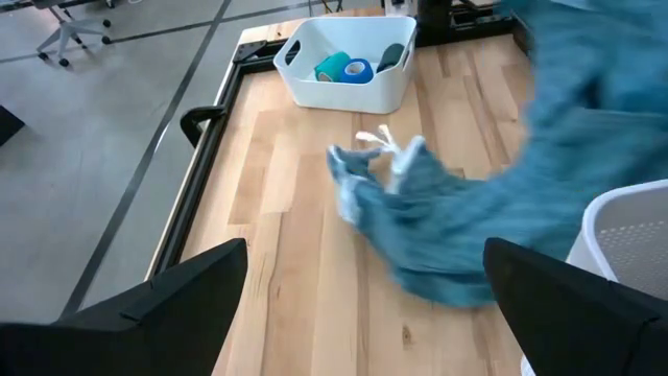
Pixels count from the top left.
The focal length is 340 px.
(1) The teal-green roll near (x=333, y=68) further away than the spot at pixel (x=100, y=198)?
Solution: nope
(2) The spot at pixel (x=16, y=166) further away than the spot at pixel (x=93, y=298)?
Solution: yep
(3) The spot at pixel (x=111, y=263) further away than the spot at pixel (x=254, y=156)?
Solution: yep
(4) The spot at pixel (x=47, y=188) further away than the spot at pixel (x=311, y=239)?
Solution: yep
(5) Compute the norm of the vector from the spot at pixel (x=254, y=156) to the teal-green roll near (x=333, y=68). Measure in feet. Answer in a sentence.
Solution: The teal-green roll near (x=333, y=68) lies at a distance from the spot at pixel (x=254, y=156) of about 0.6 feet.
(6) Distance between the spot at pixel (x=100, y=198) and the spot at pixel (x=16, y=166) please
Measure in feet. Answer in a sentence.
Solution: Measured in 3D, the distance from the spot at pixel (x=100, y=198) to the spot at pixel (x=16, y=166) is 2.8 feet.
